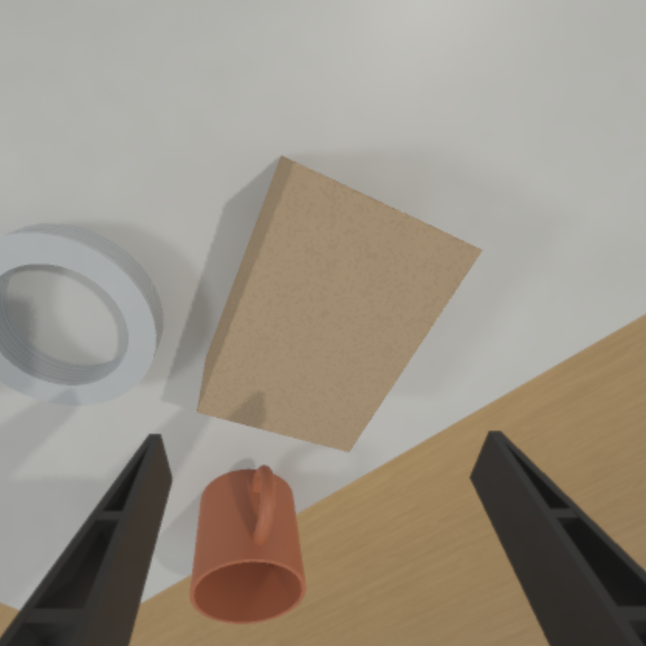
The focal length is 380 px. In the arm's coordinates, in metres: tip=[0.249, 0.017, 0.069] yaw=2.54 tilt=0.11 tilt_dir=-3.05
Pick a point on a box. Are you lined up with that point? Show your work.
Box: at (326, 309)
Spot straight below the gripper: (286, 309)
Error right in the image ≈ 0.019 m
Error up in the image ≈ -0.001 m
Image right, in the arm's axes = (cos(yaw), sin(yaw)) = (cos(2.54), sin(2.54)) = (-0.824, 0.566)
Image up, in the arm's axes = (-sin(yaw), cos(yaw)) = (-0.566, -0.824)
Move = error right * image right + error up * image up = 0.019 * (-0.824, 0.566) + (-0.001) * (-0.566, -0.824) = (-0.015, 0.012) m
Goal = tip + move = (0.249, 0.017) + (-0.015, 0.012) = (0.234, 0.029) m
Length of the move = sqrt((-0.015)^2 + 0.012^2) = 0.019 m
Lined up (within 0.02 m)? 0.019 < 0.02, so yes
